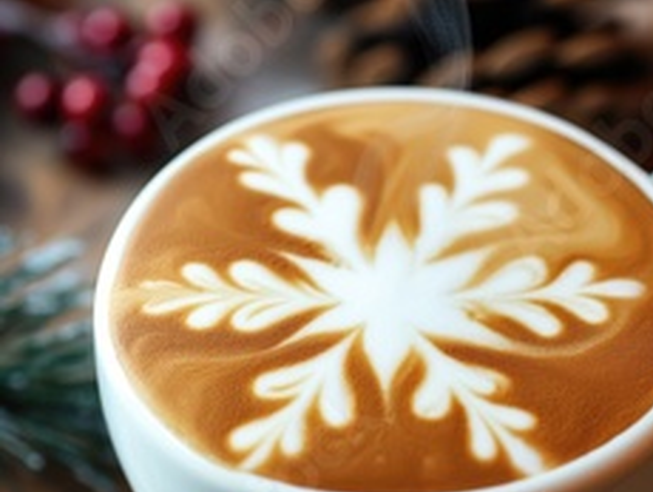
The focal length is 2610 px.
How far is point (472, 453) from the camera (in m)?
0.380
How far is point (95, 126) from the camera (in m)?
0.517
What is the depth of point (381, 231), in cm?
41.5
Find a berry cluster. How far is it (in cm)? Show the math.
Location: (109, 81)
Opposite edges: (44, 123), (194, 12)
Apparent span = sqrt((194 - 44)^2 + (123 - 12)^2) = 187 px
Real span: about 3.8 cm
Depth = focal length * real span / apparent span = 2610 * 3.8 / 187 = 53.0 cm
